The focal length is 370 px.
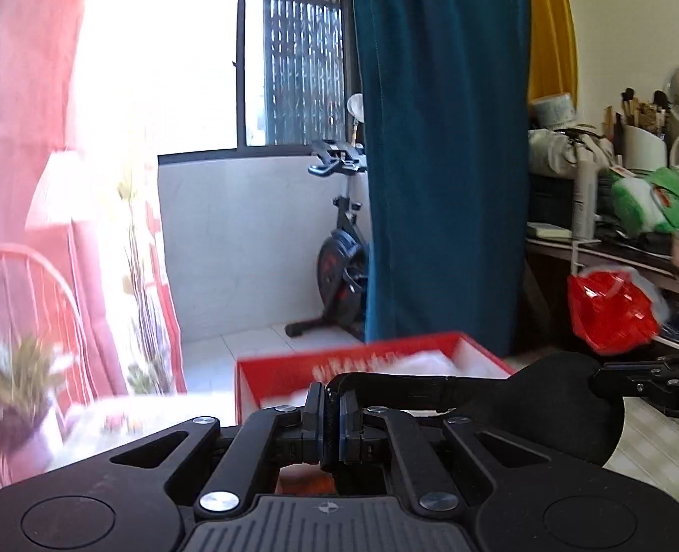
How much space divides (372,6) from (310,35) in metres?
1.98

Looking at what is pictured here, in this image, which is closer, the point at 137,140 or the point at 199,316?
the point at 137,140

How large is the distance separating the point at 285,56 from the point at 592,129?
1970 millimetres

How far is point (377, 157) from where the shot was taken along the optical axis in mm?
558

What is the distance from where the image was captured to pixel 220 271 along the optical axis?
2.00 m

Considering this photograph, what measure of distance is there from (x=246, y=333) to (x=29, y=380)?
1732 millimetres

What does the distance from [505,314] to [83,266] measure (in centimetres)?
77.0

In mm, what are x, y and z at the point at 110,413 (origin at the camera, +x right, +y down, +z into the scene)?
(-370, 216, 491)

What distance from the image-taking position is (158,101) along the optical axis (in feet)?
5.75

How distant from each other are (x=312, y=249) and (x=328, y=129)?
2.635 feet

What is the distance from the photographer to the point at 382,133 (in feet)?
1.79

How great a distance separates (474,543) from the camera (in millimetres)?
45

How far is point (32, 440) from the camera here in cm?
33.5

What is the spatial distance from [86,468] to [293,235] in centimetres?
209.7

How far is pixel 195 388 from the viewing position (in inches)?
59.19

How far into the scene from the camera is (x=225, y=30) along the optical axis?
5.955 feet

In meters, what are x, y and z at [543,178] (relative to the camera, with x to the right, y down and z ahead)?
(0.433, -0.213, 0.692)

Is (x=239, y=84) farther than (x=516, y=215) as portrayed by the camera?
Yes

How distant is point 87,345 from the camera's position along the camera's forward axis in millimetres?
549

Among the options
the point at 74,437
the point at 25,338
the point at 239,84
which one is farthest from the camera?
the point at 239,84

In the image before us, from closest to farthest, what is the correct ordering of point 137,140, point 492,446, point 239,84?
1. point 492,446
2. point 137,140
3. point 239,84

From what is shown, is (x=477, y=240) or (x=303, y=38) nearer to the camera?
(x=477, y=240)

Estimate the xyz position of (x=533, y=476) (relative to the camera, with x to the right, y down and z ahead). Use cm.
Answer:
(3.9, 3.9, 6.0)
